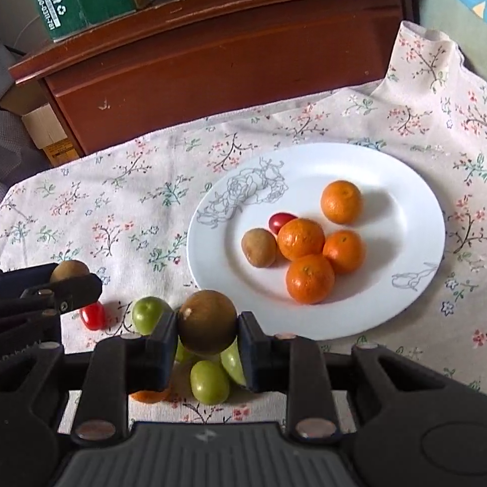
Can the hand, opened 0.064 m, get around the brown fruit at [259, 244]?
Yes
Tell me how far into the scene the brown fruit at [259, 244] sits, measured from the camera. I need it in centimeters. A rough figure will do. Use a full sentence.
In camera coordinates, the brown fruit at [259, 244] has a depth of 27 cm.
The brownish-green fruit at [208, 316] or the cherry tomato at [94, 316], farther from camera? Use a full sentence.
Of the brownish-green fruit at [208, 316] and the cherry tomato at [94, 316], the more remote from the camera is the cherry tomato.
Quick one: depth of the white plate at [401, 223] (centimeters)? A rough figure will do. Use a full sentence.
The estimated depth of the white plate at [401, 223] from the camera is 26 cm.
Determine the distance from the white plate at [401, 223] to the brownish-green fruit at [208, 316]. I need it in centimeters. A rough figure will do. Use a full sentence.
As the crow flies, the white plate at [401, 223] to the brownish-green fruit at [208, 316] is 20 cm.
